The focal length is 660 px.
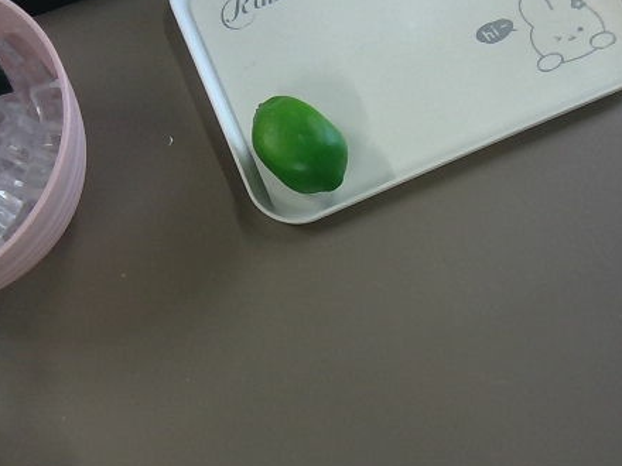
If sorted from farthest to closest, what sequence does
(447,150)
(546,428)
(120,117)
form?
1. (120,117)
2. (447,150)
3. (546,428)

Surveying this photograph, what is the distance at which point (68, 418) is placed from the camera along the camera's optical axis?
0.412 m

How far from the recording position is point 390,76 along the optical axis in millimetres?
459

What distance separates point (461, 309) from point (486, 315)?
0.016m

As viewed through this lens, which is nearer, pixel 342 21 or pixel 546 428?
pixel 546 428

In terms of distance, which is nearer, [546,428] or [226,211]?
[546,428]

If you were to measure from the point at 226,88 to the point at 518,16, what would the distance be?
21.2 centimetres

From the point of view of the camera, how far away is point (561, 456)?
376mm

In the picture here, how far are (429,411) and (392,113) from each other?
20.0 cm

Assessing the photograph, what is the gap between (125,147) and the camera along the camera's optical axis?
1.520 feet

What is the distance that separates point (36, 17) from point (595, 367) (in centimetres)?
45.9

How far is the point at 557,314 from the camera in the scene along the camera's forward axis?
0.401 metres

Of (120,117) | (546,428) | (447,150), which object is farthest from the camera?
(120,117)

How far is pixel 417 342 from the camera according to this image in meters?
0.405

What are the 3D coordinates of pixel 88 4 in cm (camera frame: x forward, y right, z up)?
(50.0, -16.2, 16.7)

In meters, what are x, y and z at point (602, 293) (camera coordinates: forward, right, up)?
(0.402, 0.184, -0.038)

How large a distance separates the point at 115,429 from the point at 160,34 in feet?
0.903

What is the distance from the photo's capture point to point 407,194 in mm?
434

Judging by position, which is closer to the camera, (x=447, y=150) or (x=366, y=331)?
(x=366, y=331)

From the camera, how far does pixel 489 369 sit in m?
0.395

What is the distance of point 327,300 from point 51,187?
17.2cm

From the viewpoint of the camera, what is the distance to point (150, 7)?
1.622 feet

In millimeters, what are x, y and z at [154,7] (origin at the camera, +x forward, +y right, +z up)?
(494, -113, 163)
